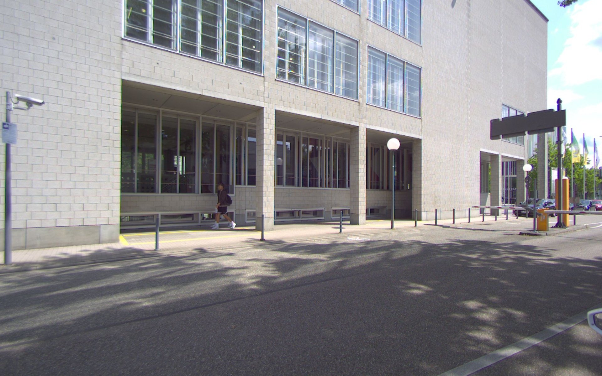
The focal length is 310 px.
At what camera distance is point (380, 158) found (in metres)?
21.4

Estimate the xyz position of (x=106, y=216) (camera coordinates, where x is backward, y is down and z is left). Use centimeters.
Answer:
(-905, 74, 577)

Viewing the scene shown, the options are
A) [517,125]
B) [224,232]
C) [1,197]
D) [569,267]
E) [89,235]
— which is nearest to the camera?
[569,267]

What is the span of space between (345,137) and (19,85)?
1497 cm

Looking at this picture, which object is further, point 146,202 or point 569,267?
point 146,202

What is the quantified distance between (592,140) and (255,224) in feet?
180

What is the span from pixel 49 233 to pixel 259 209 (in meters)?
6.47

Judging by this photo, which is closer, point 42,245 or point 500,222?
point 42,245

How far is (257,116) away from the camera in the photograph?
41.0ft

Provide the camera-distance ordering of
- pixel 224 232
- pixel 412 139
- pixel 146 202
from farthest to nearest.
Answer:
pixel 412 139 → pixel 146 202 → pixel 224 232

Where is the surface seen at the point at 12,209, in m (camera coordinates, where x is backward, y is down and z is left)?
(-7.85, 0.47, 7.40)

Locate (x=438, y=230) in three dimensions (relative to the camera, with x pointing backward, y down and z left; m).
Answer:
(-12.15, 1.52, -5.34)

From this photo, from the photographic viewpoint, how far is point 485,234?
11.0 m

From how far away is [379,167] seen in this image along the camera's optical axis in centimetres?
2125

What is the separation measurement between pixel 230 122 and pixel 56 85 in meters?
7.02

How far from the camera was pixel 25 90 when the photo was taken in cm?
668

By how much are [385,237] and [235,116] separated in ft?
28.1

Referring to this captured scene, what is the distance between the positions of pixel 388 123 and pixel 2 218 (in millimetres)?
15578

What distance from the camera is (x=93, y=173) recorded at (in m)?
8.87

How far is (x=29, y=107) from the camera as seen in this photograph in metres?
8.01

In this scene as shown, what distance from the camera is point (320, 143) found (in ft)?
58.4

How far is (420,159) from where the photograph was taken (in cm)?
1867

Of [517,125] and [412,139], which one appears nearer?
[517,125]
